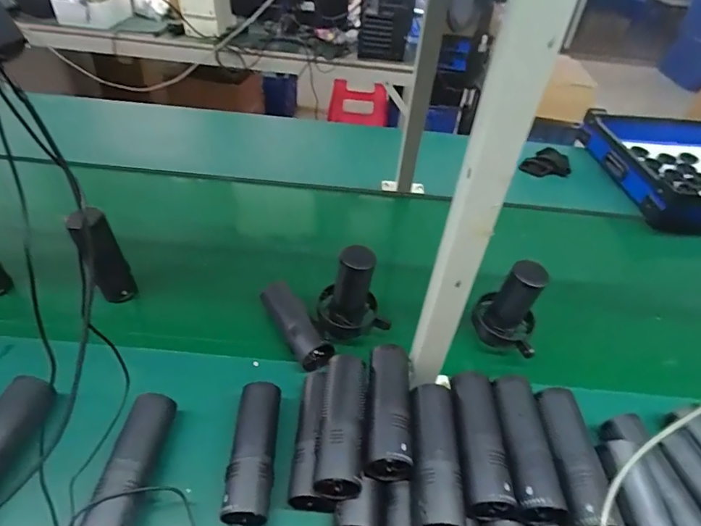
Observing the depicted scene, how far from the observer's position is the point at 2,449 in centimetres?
51.1

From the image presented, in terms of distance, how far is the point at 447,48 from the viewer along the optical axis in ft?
6.480

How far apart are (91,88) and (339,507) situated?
1.911 metres

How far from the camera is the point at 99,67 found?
6.593 feet

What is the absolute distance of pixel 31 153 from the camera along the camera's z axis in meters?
1.017

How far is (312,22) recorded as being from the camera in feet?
6.047

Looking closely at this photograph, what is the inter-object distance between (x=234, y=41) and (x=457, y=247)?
1.653m

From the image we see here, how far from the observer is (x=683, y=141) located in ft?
4.704

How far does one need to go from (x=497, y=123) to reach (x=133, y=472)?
1.743ft

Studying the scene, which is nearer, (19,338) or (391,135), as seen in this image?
(19,338)

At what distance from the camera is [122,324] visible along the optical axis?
0.707 metres

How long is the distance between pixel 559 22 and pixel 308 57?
4.919 ft

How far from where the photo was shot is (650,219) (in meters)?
1.070

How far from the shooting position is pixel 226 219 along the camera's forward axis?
3.975 feet

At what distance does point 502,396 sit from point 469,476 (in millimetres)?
122

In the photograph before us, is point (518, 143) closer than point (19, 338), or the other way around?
point (518, 143)

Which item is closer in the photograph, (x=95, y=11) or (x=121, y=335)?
(x=121, y=335)

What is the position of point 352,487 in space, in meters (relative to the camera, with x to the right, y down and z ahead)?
(0.002, 0.251, 0.488)

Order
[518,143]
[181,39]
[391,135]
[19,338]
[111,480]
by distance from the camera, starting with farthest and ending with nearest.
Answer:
[181,39] > [391,135] > [19,338] > [111,480] > [518,143]

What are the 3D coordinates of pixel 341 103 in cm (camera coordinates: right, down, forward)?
(-5.7, -100.0, 272.9)

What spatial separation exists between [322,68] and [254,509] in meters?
1.546

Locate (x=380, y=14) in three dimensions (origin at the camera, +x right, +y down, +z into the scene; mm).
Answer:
(109, -900, 1576)

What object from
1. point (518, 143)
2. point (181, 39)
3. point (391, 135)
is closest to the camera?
point (518, 143)
